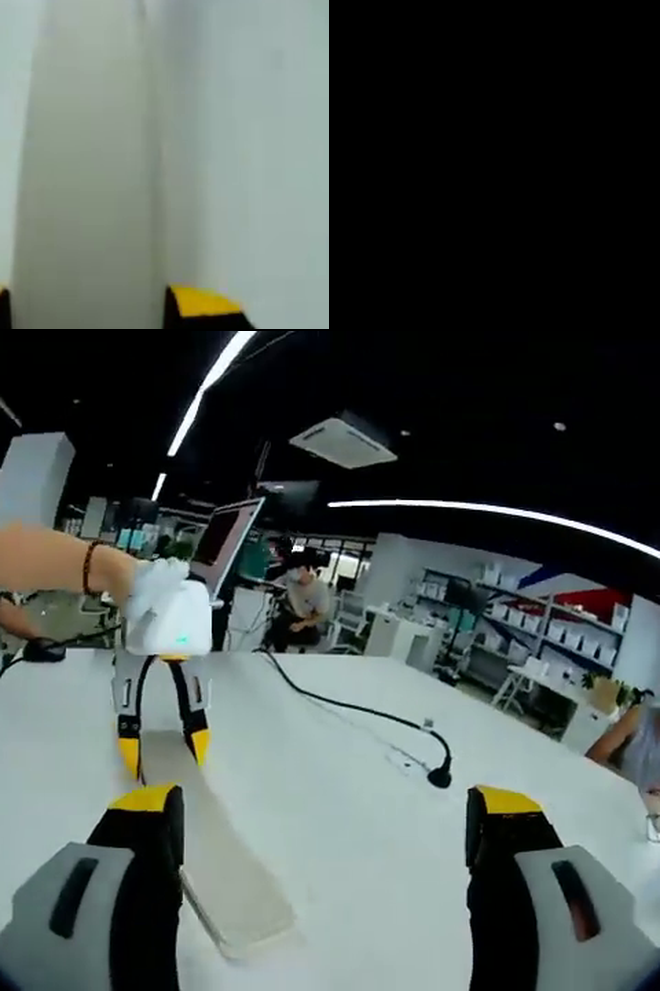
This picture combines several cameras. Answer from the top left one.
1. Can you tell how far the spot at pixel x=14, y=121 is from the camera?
0.134m
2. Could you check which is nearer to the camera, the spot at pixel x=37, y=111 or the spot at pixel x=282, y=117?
the spot at pixel x=37, y=111
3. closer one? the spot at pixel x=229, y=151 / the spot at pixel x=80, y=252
the spot at pixel x=80, y=252
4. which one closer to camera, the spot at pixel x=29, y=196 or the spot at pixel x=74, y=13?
the spot at pixel x=29, y=196
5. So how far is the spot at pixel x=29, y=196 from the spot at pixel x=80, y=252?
0.027m
